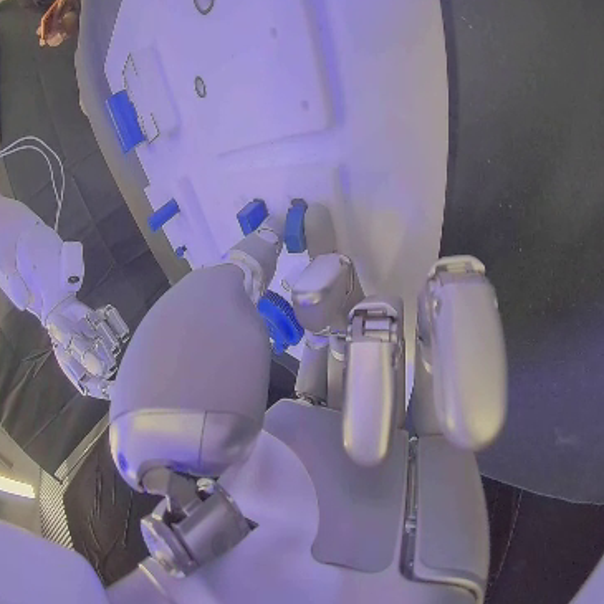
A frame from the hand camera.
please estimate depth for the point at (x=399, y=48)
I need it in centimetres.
Maybe 5.7 cm.
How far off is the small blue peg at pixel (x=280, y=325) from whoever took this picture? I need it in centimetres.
The small blue peg at pixel (x=280, y=325) sits about 22.6 cm away.
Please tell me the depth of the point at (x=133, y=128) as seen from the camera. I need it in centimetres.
Estimated at 19.1 cm.
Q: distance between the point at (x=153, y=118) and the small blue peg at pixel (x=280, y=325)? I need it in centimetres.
Close to 19.9 cm.
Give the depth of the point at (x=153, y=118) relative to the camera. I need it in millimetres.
143 mm, roughly.
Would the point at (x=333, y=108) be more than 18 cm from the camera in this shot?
No.
